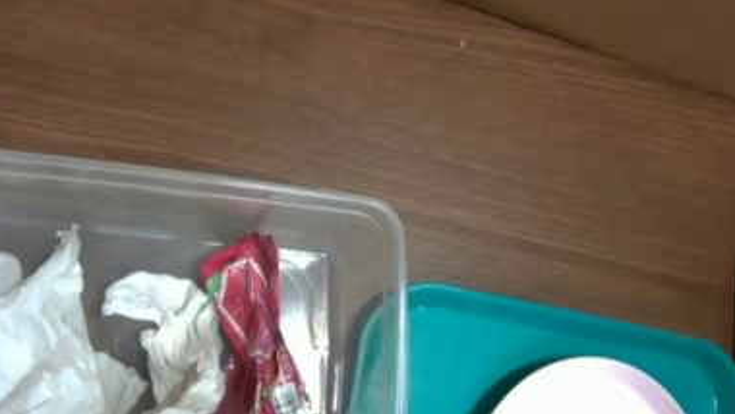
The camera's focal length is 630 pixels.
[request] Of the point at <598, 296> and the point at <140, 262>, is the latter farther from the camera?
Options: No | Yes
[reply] No
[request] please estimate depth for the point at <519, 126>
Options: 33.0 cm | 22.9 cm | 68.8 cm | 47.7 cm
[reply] 47.7 cm
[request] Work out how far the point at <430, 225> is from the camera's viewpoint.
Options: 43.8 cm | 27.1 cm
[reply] 43.8 cm
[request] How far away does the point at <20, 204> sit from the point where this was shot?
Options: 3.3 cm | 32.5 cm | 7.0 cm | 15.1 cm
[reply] 32.5 cm
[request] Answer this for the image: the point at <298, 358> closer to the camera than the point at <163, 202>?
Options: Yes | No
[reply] No
